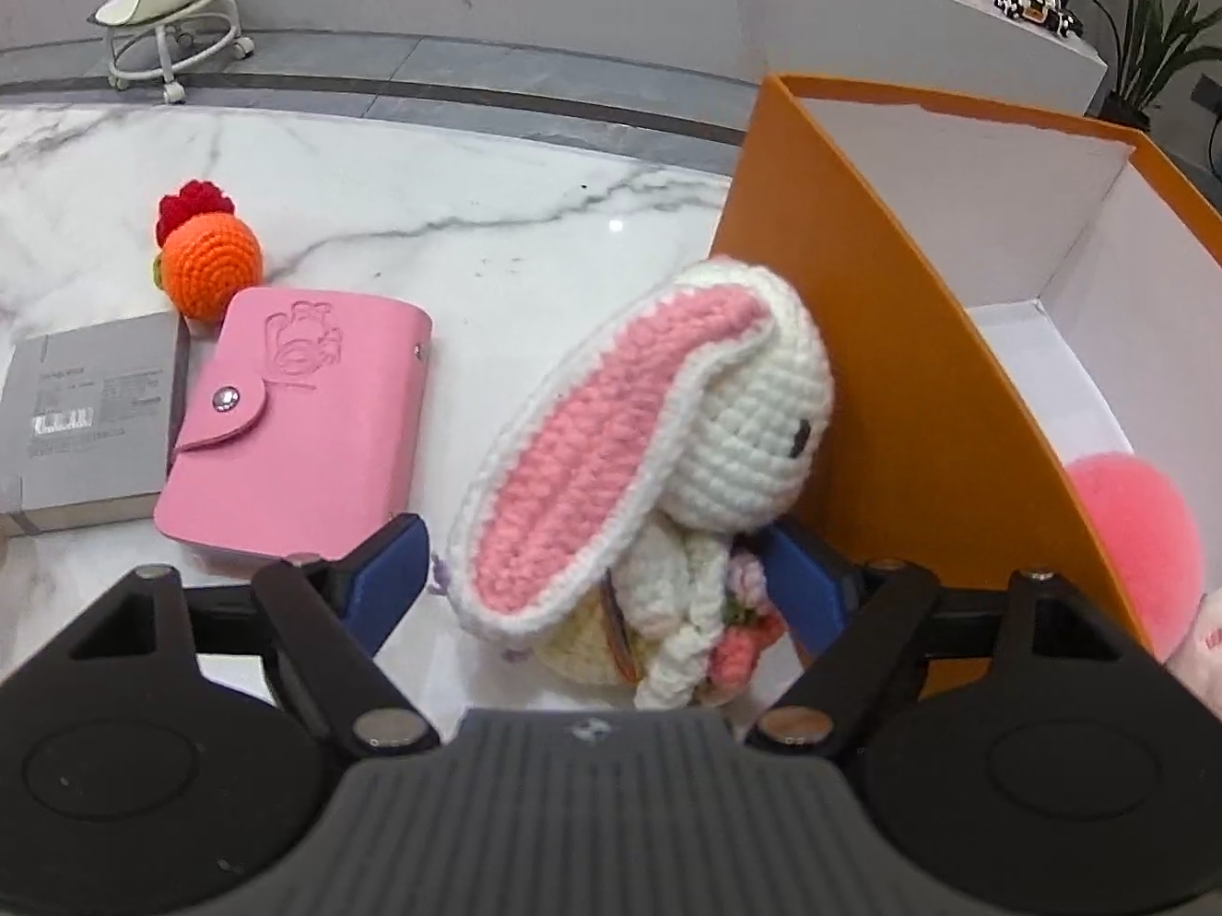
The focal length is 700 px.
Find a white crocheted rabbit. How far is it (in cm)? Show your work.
Position in the image: (681, 428)
Edge pixels: (526, 406), (769, 521)
Span in the image = √((769 - 526)² + (521 - 406)²) = 269 px
True span ≈ 5.0 cm
Distance from the camera = focal length · true span / span in the image = 700 · 5.0 / 269 = 13.0 cm
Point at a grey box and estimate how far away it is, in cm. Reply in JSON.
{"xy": [92, 403], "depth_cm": 20.1}
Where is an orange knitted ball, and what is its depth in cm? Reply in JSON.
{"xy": [210, 257], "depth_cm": 22.8}
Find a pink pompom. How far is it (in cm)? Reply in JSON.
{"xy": [1137, 510], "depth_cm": 15.9}
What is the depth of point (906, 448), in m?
0.14
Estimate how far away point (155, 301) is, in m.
0.25
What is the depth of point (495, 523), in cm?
12.2
